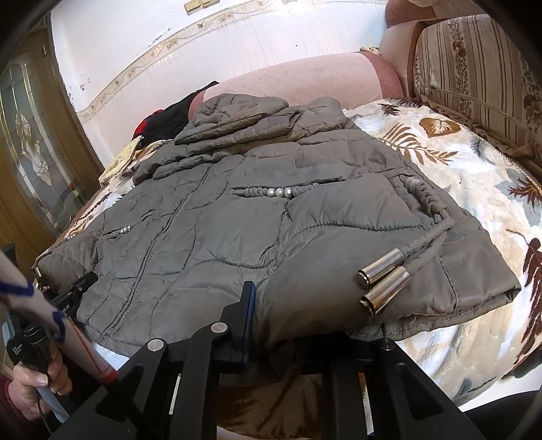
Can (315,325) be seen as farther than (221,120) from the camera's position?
No

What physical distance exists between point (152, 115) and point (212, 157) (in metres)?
0.832

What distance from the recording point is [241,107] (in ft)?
1.141

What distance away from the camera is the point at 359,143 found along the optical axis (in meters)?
0.225

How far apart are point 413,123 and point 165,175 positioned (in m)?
0.495

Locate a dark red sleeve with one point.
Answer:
[7, 403]

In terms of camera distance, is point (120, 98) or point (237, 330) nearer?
point (237, 330)

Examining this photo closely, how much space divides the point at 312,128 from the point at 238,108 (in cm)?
14.7

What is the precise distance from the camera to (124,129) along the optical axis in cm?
93.9

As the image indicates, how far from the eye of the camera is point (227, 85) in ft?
2.012

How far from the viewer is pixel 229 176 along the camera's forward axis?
0.272 meters

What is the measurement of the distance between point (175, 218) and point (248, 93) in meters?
0.579

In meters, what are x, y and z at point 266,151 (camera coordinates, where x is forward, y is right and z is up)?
(0.293, -0.002, 0.121)

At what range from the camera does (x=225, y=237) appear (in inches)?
6.71

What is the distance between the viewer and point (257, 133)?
0.313 metres

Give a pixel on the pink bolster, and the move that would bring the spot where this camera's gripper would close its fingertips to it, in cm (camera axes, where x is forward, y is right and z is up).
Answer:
(305, 85), offset (40.8, 11.8, 51.1)

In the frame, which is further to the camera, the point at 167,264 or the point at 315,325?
the point at 167,264

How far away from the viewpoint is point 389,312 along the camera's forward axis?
0.074m

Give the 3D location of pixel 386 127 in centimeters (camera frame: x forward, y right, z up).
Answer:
(31.2, 22.5, 20.1)
